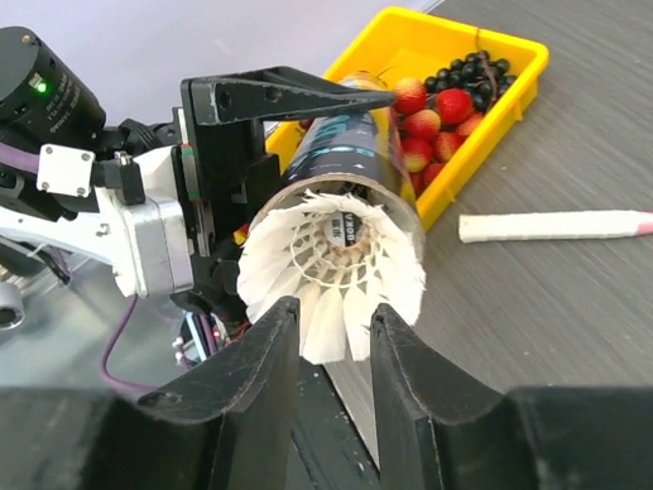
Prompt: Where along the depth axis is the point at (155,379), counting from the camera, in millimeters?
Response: 620 mm

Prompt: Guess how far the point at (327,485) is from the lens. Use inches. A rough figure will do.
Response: 18 in

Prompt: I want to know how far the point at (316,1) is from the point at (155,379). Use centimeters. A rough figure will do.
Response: 56 cm

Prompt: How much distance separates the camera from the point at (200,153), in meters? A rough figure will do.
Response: 0.25 m

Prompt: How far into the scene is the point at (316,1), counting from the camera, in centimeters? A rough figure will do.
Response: 71 cm

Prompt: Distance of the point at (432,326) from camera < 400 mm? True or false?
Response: false

